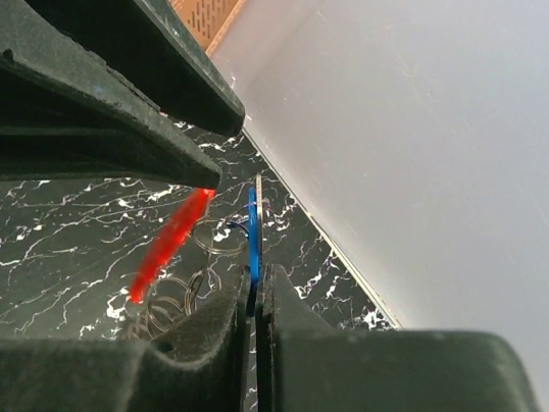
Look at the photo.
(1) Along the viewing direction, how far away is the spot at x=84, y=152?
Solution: The depth is 5.1 inches.
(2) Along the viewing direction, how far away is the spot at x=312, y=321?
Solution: The depth is 3.5 inches.
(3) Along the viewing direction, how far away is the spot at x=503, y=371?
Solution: The depth is 1.4 inches.
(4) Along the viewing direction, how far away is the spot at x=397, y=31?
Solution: The depth is 22.8 inches.
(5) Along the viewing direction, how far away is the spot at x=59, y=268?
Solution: The depth is 18.3 inches.
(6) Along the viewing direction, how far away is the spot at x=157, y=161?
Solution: The depth is 5.0 inches.
